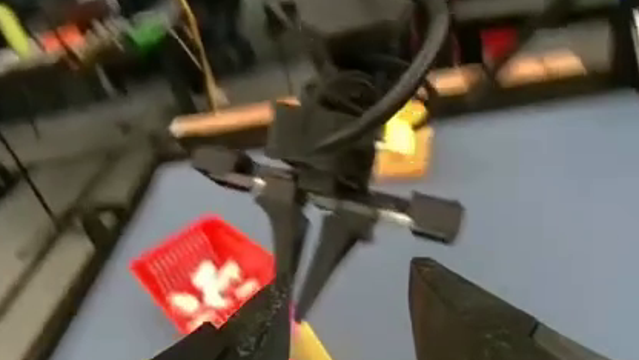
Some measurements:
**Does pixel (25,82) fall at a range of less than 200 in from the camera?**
yep

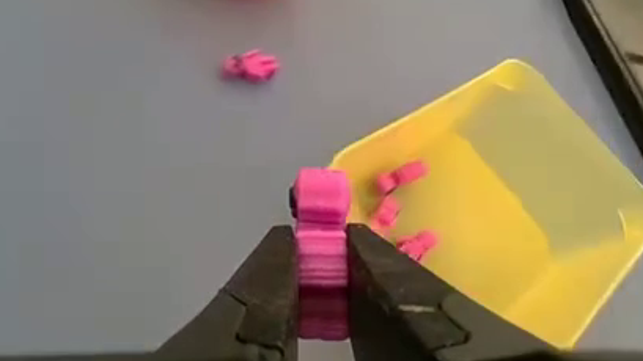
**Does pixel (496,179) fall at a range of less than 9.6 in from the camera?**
nope

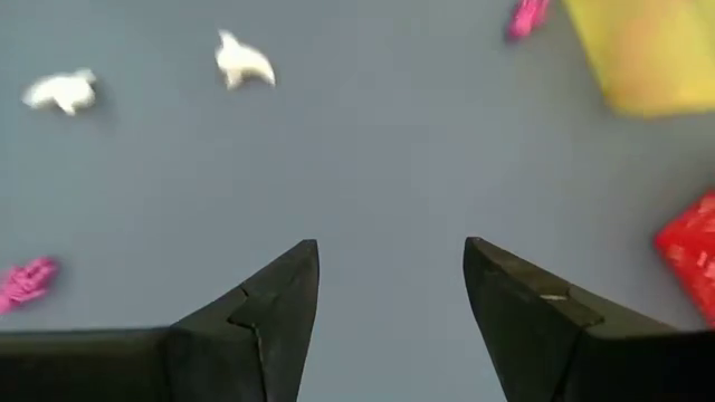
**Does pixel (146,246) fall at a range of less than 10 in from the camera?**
yep

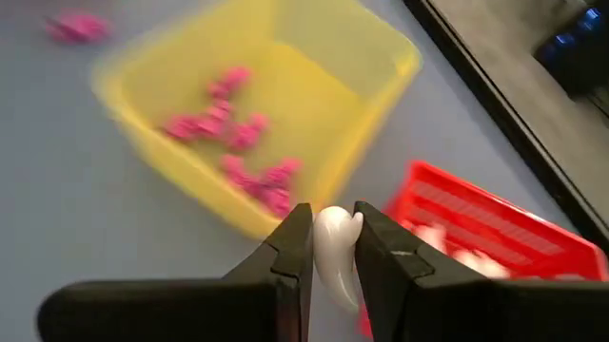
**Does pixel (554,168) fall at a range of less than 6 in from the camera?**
nope

